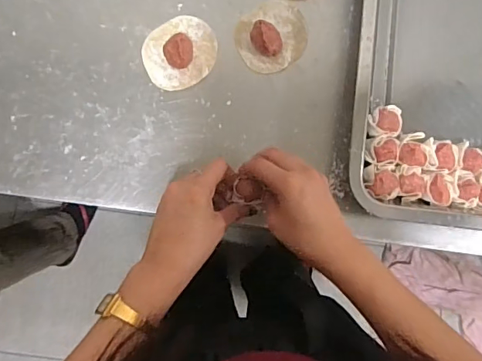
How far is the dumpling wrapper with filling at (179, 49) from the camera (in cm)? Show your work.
Opposite edges: (140, 53), (217, 53)
True span ≈ 8.5 cm
Span in pixels = 217 - 140 = 77 px
Focal length ≈ 460 px
Depth = focal length * true span / span in pixels = 460 * 8.5 / 77 = 50.8 cm
